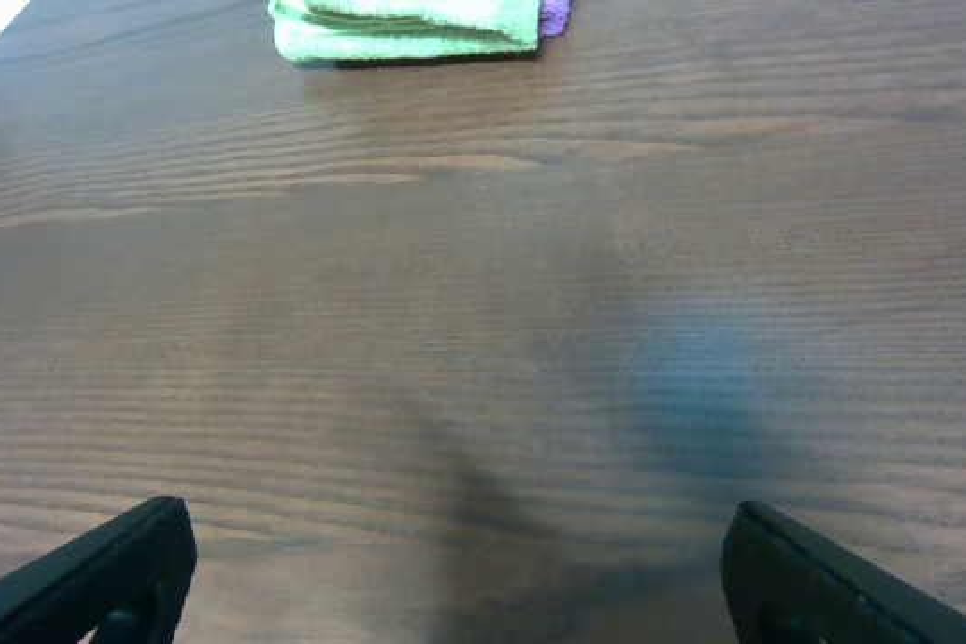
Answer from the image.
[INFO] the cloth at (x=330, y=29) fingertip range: 33.7 cm
